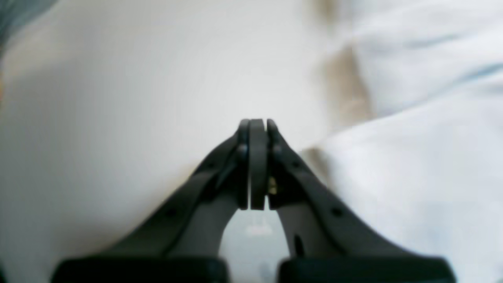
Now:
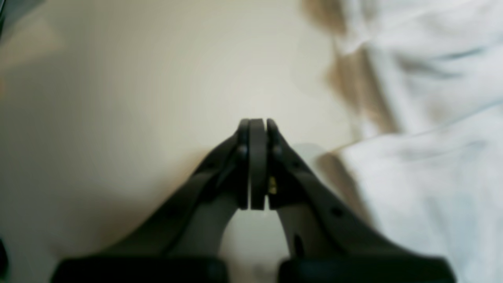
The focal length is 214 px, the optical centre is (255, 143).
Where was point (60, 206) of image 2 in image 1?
[50, 233]
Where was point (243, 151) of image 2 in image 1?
on the gripper
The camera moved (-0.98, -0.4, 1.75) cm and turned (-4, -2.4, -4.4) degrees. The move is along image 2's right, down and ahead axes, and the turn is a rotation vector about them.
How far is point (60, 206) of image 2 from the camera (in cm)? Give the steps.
Same point in image 1: (50, 233)
Lens distortion: too large to triangulate
Depth ≈ 24.9 cm
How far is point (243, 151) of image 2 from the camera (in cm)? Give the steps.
Same point in image 1: it moves with the camera, so can't triangulate
Depth ≈ 9.7 cm
